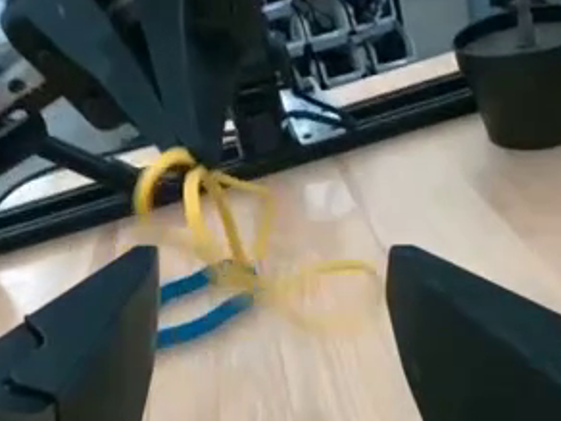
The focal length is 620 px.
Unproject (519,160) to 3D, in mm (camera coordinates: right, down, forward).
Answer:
(200, -44, 548)

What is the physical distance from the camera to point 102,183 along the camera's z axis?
2.094 feet

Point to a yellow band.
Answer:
(206, 206)

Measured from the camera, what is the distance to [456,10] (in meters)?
3.182

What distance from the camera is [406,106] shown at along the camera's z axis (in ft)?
2.170

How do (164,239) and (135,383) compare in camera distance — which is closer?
(135,383)

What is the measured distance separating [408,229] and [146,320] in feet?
1.405

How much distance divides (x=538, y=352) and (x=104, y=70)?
5.37 inches

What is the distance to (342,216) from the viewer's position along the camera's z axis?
0.545m

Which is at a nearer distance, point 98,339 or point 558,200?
point 98,339

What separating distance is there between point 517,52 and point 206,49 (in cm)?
38.9

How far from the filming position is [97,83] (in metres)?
0.189

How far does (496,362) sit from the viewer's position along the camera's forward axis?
78 millimetres

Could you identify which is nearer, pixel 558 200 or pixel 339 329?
pixel 339 329

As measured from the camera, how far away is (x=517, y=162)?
21.62 inches

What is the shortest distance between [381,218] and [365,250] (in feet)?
0.141

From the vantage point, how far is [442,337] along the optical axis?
90 millimetres

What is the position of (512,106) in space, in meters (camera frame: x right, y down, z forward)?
(0.190, -0.087, 0.533)
